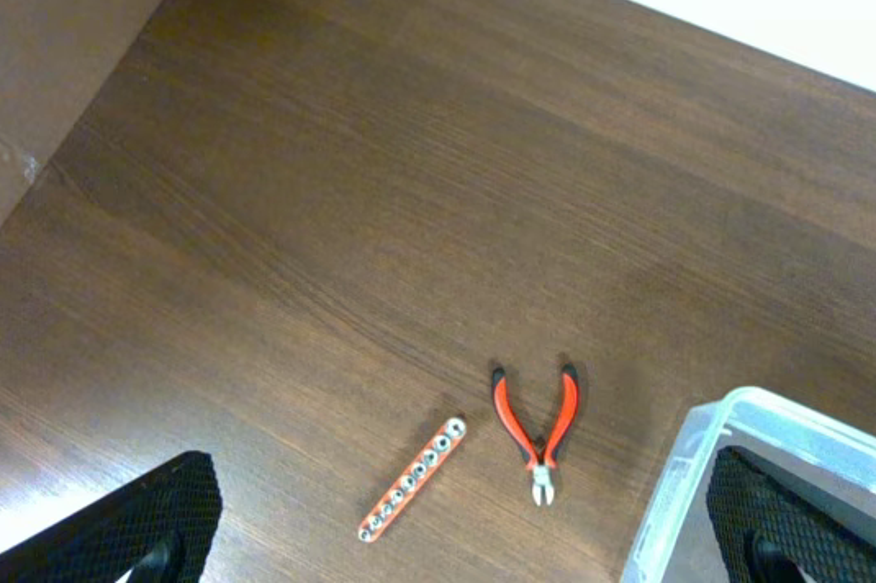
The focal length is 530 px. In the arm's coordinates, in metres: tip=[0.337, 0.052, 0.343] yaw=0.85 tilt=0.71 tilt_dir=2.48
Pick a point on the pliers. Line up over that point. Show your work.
Pliers: pixel (537, 451)
Where the gripper would land: (489, 436)
Offset right in the image ≈ 0.040 m
Offset up in the image ≈ -0.012 m
Image right, in the arm's axes = (cos(yaw), sin(yaw)) = (cos(0.85), sin(0.85)) = (0.660, 0.751)
Image up, in the arm's axes = (-sin(yaw), cos(yaw)) = (-0.751, 0.660)
Move = offset right × image right + offset up × image up = 0.040 × (0.660, 0.751) + (-0.012) × (-0.751, 0.660) = (0.035, 0.022) m
Target = tip + move = (0.337, 0.052) + (0.035, 0.022) = (0.372, 0.074) m
Length of the move = √(0.035² + 0.022²) = 0.041 m
Lined up before the move (within 0.02 m)? 0.041 ≥ 0.02, so no
